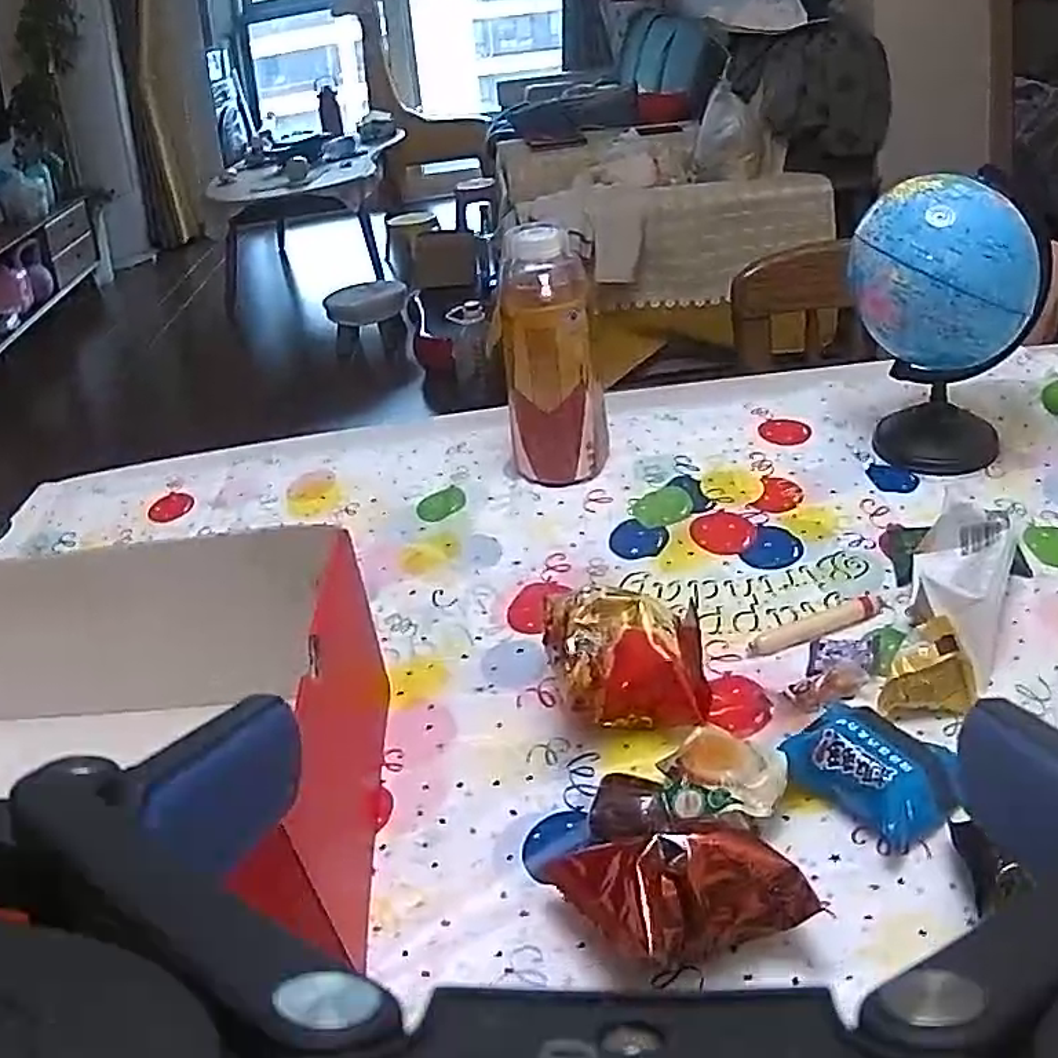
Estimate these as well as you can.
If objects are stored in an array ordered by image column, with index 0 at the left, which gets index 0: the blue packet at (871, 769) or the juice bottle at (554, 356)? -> The juice bottle
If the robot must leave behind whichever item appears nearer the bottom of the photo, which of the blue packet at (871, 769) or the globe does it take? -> The globe
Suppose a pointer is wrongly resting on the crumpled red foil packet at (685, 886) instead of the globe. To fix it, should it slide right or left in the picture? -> Right
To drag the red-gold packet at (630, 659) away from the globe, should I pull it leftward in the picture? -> Yes
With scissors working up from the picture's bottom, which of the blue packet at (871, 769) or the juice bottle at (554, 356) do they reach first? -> The blue packet
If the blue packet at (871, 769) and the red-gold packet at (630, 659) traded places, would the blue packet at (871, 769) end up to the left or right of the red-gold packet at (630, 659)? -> Left
